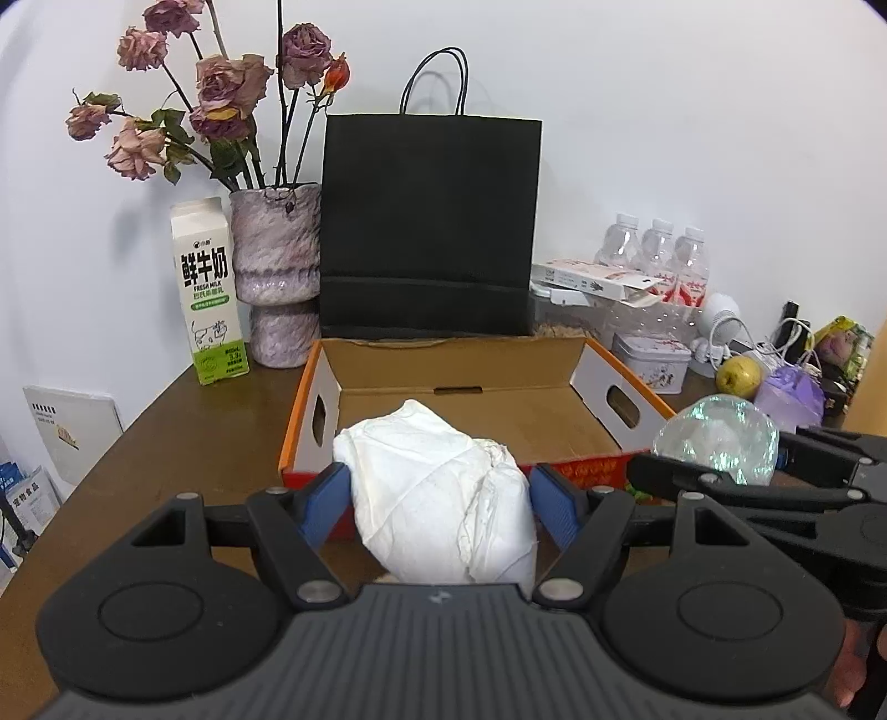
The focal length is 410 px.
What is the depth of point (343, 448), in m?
0.155
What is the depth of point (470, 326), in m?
0.502
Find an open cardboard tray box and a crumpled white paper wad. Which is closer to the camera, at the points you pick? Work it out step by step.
Open cardboard tray box: pixel (555, 405), depth: about 47.8 cm
Crumpled white paper wad: pixel (444, 499), depth: about 13.5 cm
Comparison: 13.5 < 47.8
Closer: crumpled white paper wad
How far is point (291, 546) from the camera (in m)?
0.072
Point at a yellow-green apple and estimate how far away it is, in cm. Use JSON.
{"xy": [738, 377], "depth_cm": 46.2}
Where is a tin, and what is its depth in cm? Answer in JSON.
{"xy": [654, 360], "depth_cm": 49.3}
